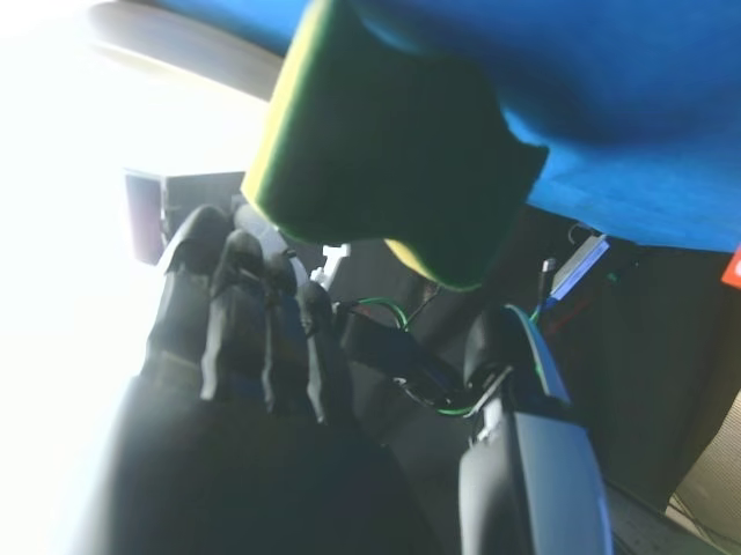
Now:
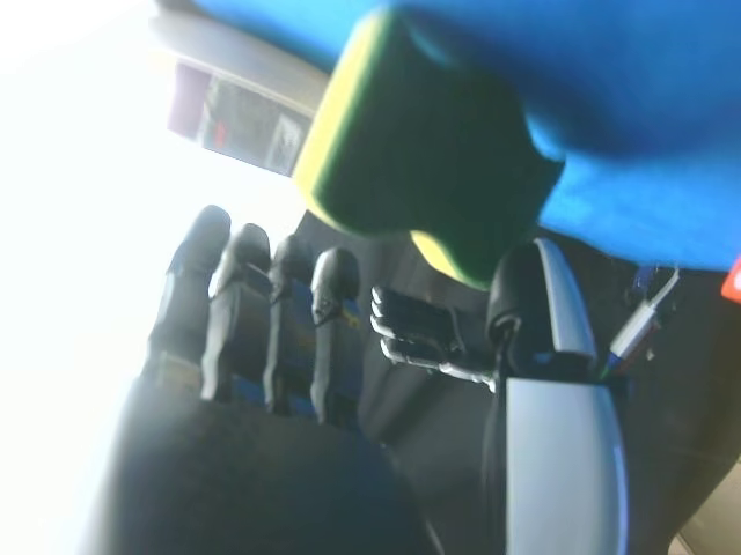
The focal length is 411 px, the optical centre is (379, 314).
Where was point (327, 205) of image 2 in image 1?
[275, 215]
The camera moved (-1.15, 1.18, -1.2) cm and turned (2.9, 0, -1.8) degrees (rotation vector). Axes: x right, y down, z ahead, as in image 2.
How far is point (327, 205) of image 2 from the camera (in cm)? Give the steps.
Match in image 1: (275, 215)
Lens distortion: small
With the camera's turn undone = (275, 215) rotated by (-2.9, 0, 1.8) degrees = (279, 234)
Parallax in x = 279 − 327 = -48 px
Pixels from centre = 279 − 379 = -100 px
Depth = (focal length × move right − pixels from centre × move ahead) / parallax = (411 × (-1.15) − (-100) × (-1.2)) / (-48) = (-472.65 − 120) / (-48) = -592.65 / (-48) = 12.3 cm
